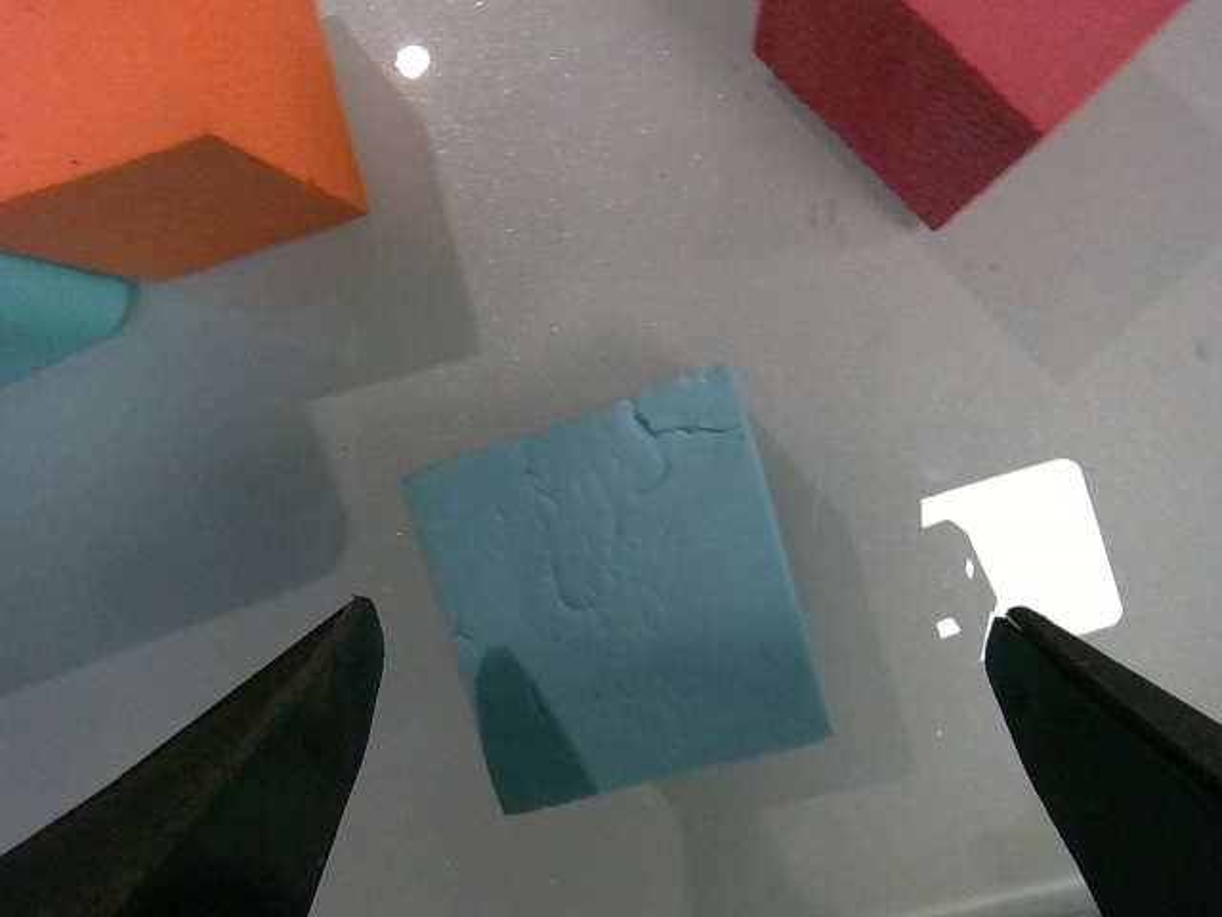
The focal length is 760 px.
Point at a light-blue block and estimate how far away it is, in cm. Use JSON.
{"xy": [613, 572], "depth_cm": 12.3}
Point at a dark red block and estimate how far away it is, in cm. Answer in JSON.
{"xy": [955, 75], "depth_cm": 12.0}
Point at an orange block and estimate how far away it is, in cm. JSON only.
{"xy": [153, 96], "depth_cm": 13.1}
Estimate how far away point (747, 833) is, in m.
0.188
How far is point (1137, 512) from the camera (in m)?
0.174
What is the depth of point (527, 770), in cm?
12.5
